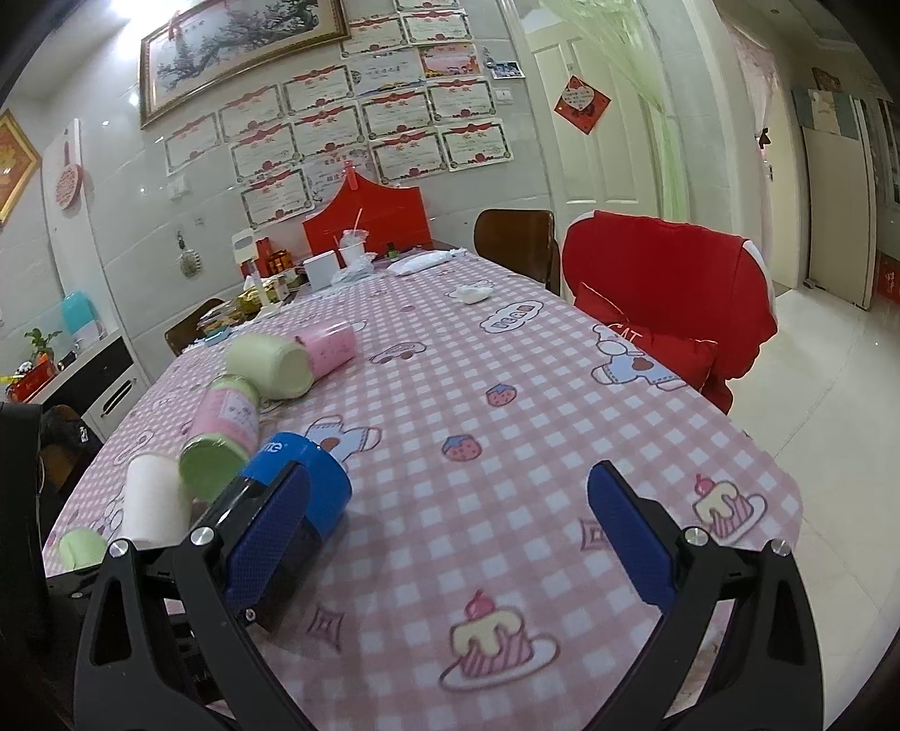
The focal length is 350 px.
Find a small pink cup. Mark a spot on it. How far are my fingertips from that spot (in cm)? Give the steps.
Where the fingertips would meet: at (450, 463), depth: about 12.9 cm
Small pink cup: at (329, 341), depth: about 38.5 cm
Ahead = object depth - fingertip depth = 38.5 - 12.9 = 25.6 cm
Right of the fingertips: about -13.7 cm
Down from the fingertips: about -6.6 cm
Straight-line distance = sqrt(ahead^2 + right^2 + down^2) = sqrt(25.6^2 + (-13.7)^2 + (-6.6)^2) = 29.8 cm
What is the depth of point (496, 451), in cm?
23.7
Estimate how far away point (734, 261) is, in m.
0.311
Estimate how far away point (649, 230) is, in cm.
46.3
